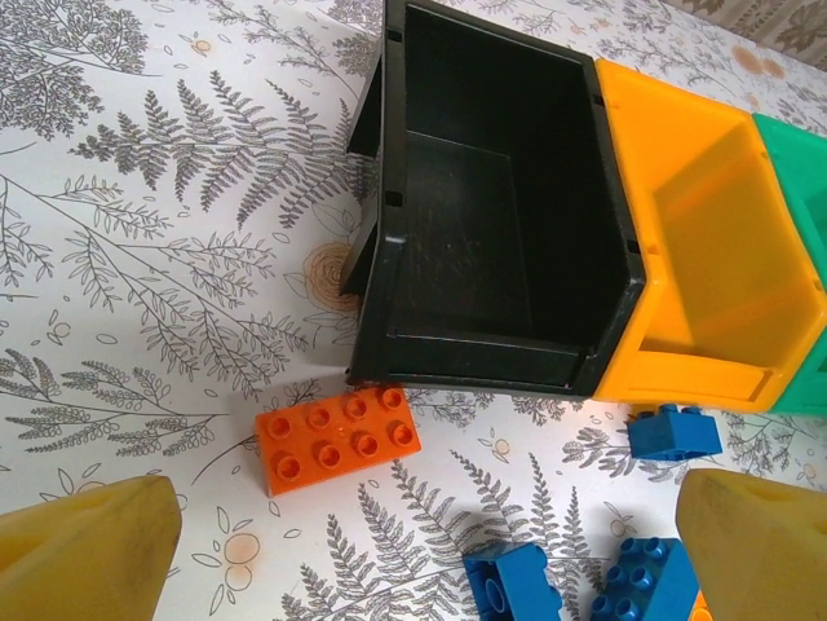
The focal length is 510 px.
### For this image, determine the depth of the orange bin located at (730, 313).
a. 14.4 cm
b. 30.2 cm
b

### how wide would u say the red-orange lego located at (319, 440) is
3.1 cm

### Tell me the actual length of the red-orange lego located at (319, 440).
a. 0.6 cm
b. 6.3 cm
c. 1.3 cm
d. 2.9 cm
b

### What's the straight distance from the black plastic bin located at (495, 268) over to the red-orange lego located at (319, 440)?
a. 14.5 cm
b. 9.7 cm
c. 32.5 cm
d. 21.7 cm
a

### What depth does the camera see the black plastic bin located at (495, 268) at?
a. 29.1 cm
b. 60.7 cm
a

